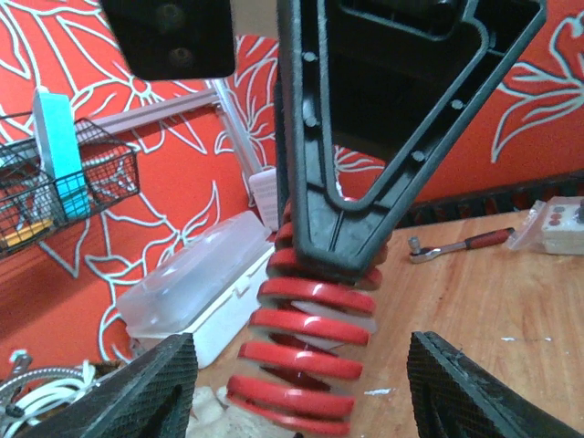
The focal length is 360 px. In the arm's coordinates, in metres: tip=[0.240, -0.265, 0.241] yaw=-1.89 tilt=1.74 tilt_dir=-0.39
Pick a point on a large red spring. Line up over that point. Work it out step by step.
Large red spring: at (301, 401)
Where the gripper would land: (300, 348)
Error right in the picture ≈ 0.002 m
Error up in the picture ≈ -0.027 m
Picture right, in the arm's axes = (cos(yaw), sin(yaw)) = (cos(-1.89), sin(-1.89)) = (-0.314, -0.949)
Picture up, in the arm's axes = (-sin(yaw), cos(yaw)) = (0.949, -0.314)
Move = error right × picture right + error up × picture up = 0.002 × (-0.314, -0.949) + (-0.027) × (0.949, -0.314) = (-0.026, 0.007) m
New position = tip + move = (0.240, -0.265) + (-0.026, 0.007) = (0.214, -0.258) m
Distance to move = √((-0.026)² + 0.007²) = 0.027 m
Lined up to begin with (within 0.02 m)? 0.027 ≥ 0.02, so no
